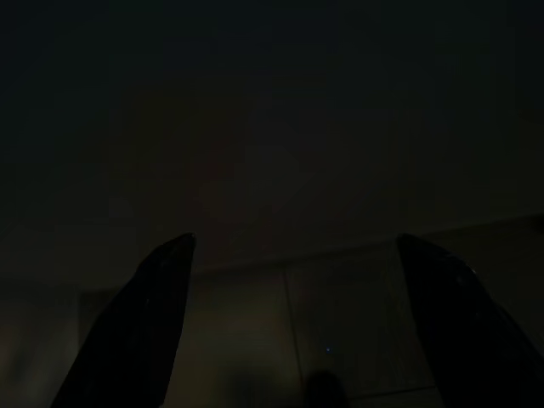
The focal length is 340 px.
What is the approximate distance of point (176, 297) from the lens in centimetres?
9.1

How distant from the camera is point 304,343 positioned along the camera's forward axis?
647 millimetres

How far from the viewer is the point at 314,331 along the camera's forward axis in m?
0.653

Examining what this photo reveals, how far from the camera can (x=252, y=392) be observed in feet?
2.055

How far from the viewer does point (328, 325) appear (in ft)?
2.150

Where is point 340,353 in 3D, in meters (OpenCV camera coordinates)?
(0.130, 0.280, 0.642)

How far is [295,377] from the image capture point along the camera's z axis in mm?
634

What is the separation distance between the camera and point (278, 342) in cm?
65.1

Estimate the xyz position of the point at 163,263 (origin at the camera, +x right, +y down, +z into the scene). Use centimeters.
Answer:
(-2.7, 1.4, 8.4)

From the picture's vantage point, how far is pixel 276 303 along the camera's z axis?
669mm

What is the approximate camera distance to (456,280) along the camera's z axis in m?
0.078
